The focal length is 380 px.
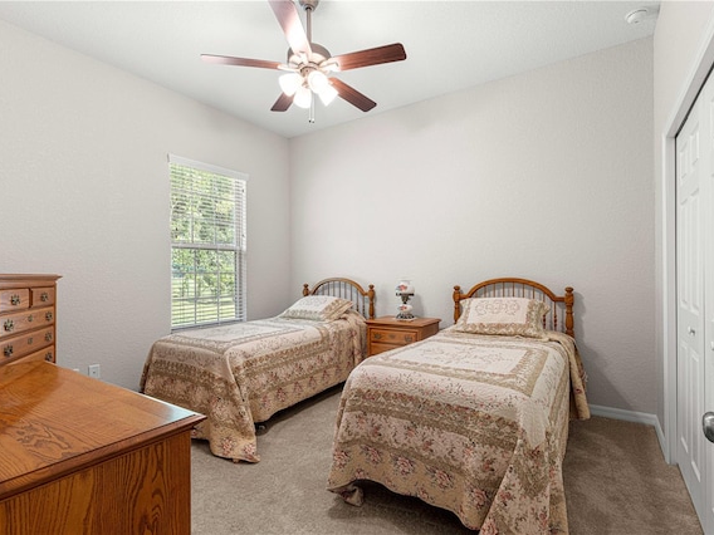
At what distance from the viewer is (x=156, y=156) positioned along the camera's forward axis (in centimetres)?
353

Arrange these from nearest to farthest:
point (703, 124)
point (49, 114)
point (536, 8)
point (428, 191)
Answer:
point (703, 124), point (536, 8), point (49, 114), point (428, 191)

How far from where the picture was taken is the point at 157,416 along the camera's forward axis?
1.01m

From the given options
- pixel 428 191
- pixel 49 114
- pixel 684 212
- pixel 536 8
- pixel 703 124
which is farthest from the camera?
pixel 428 191

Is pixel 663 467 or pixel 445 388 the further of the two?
pixel 663 467

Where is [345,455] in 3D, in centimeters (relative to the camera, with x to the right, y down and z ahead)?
(-6, 92, 189)

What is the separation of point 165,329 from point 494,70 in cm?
374

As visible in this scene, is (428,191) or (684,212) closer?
(684,212)

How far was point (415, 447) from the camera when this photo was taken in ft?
5.65

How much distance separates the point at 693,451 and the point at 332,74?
11.2 feet

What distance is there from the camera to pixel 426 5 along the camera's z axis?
247 centimetres

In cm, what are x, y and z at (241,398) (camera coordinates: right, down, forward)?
(-74, 85, 251)

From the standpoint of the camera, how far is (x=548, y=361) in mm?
2088

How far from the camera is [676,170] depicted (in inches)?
84.3

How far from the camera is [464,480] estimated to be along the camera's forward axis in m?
1.57

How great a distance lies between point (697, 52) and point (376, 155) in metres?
2.93

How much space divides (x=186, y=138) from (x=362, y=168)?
1772 millimetres

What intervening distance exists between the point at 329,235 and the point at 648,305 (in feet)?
10.2

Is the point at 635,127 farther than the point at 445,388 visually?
Yes

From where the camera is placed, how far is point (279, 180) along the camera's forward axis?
4757 millimetres

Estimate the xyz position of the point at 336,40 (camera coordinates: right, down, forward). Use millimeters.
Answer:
(-149, -1678, 2840)

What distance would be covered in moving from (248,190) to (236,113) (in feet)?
2.64

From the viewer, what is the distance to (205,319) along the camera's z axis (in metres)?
4.01
